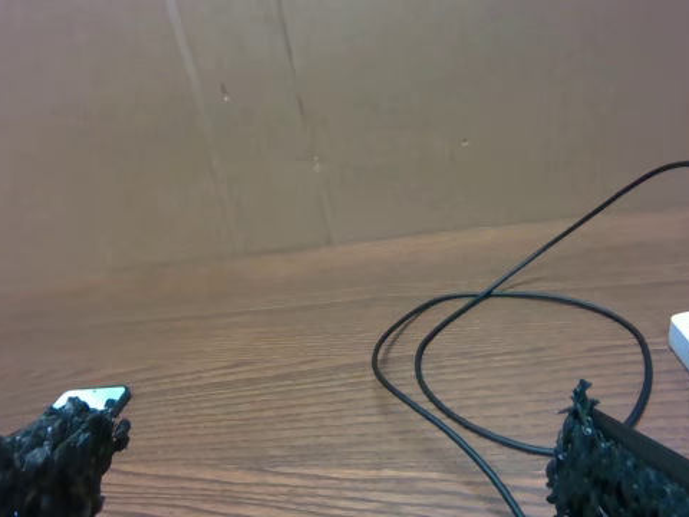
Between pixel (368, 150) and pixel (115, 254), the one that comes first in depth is pixel (368, 150).
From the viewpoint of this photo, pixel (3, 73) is 0.643m away.
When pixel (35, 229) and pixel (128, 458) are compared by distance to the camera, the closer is pixel (128, 458).
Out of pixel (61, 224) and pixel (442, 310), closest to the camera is pixel (442, 310).
